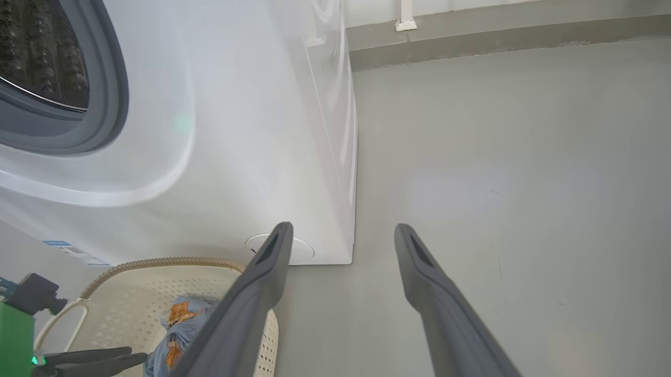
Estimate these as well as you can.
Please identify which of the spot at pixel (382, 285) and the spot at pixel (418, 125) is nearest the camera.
spot at pixel (382, 285)
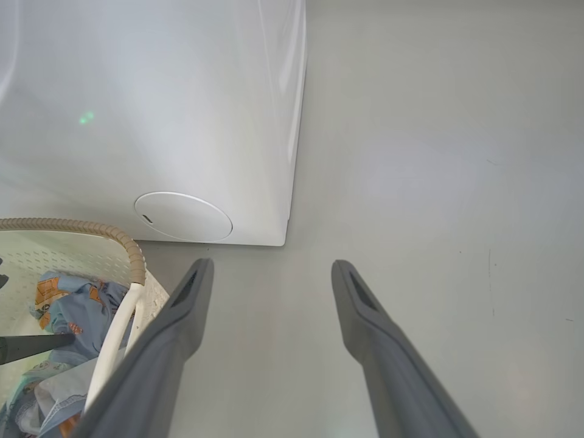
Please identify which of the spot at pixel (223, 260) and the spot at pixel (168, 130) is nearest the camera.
spot at pixel (168, 130)
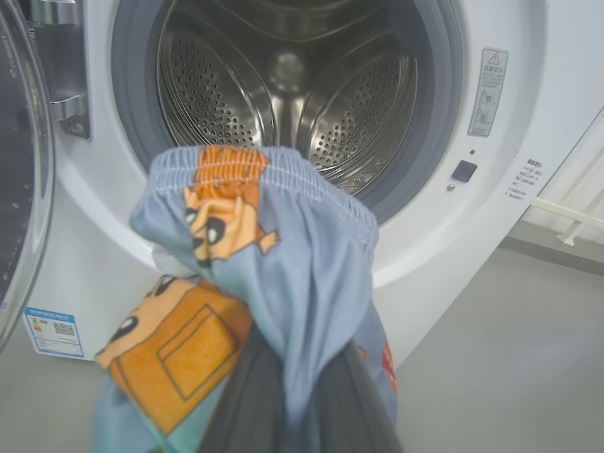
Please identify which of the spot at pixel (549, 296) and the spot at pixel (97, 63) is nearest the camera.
spot at pixel (97, 63)
